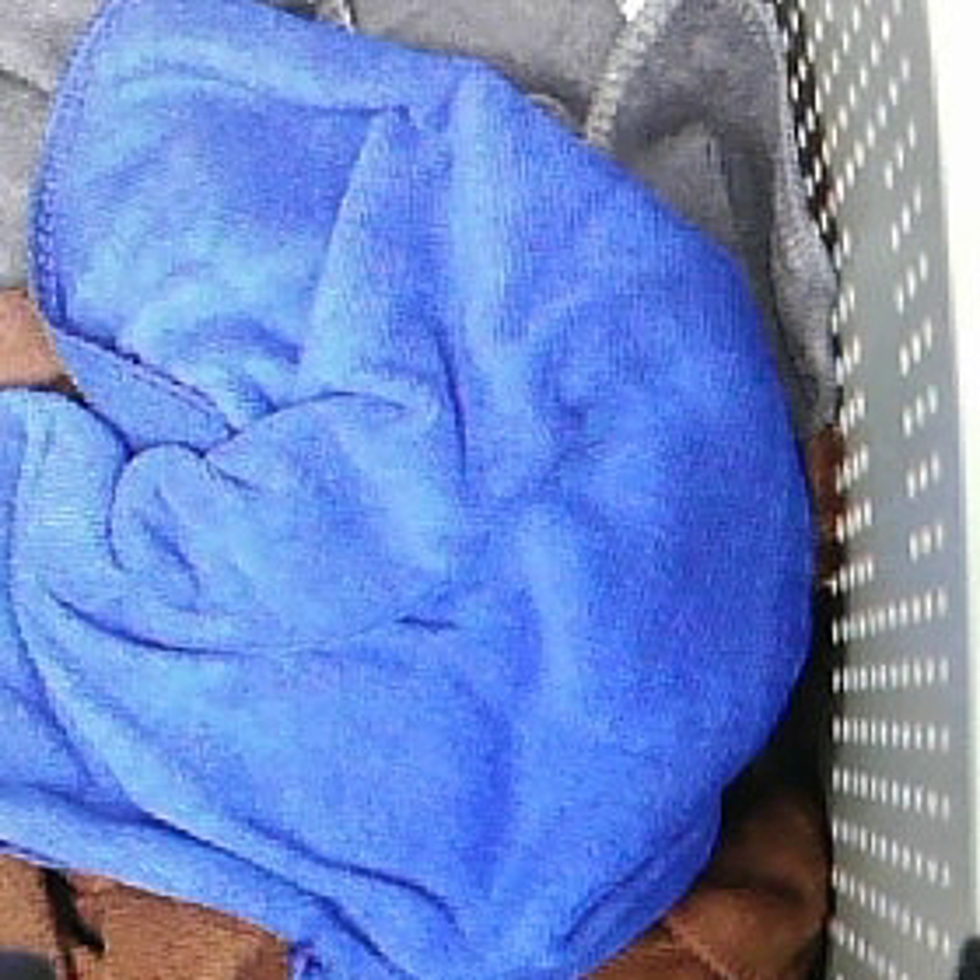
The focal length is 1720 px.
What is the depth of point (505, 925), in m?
0.34
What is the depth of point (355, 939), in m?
0.34
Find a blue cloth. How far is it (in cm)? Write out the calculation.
Location: (376, 631)
Edges: (67, 866), (411, 50)
Size in pixels = sqrt((411 - 67)^2 + (866 - 50)^2) = 886 px
Physical size: about 17.0 cm
Depth = focal length * physical size / size in pixels = 1720 * 17.0 / 886 = 33.0 cm
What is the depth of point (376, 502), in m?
0.33
